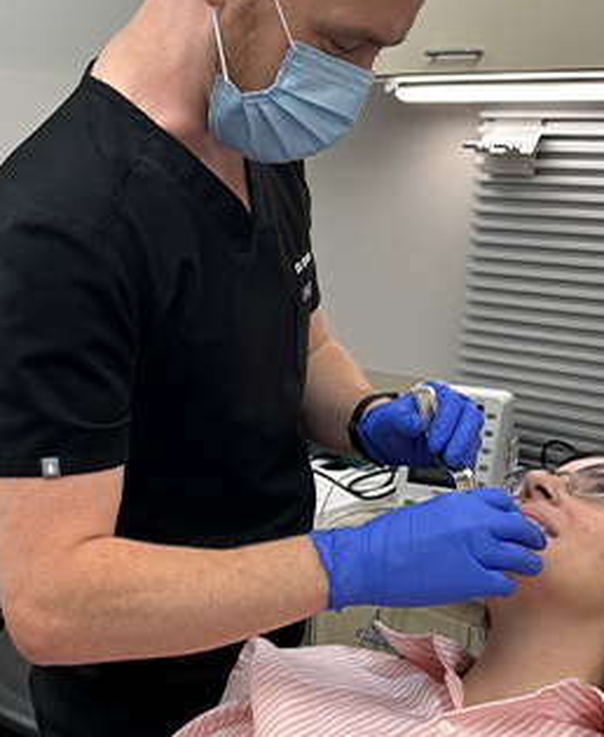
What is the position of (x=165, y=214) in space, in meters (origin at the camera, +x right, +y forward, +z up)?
(-0.14, 1.19, 0.15)

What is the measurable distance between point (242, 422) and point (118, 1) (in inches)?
65.5

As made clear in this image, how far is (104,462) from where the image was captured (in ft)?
3.57

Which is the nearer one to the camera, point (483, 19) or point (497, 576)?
point (497, 576)

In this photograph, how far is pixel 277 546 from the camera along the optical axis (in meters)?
1.14

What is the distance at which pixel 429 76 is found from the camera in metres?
2.16

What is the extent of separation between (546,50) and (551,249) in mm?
473

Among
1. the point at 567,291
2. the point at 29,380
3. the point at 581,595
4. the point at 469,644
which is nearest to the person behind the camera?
the point at 29,380

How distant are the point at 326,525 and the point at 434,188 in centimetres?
82

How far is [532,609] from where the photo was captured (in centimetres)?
127

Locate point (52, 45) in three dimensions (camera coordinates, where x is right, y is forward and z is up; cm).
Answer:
(-53, 256, 67)

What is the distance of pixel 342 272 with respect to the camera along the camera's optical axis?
108 inches

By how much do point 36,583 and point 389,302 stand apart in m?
1.69

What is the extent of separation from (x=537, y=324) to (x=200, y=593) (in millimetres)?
1438

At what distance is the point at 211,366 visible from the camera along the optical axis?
48.7 inches

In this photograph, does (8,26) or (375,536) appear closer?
(375,536)

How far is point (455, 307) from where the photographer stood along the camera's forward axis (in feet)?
8.35

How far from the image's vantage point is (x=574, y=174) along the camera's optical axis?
229cm

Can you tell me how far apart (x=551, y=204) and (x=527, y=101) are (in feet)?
0.64

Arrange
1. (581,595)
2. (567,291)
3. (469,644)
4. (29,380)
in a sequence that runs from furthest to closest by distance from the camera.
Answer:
(567,291) → (469,644) → (581,595) → (29,380)

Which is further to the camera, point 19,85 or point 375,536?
point 19,85

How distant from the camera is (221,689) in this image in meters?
1.39

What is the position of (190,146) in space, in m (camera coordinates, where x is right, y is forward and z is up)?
(-0.12, 1.24, 0.23)
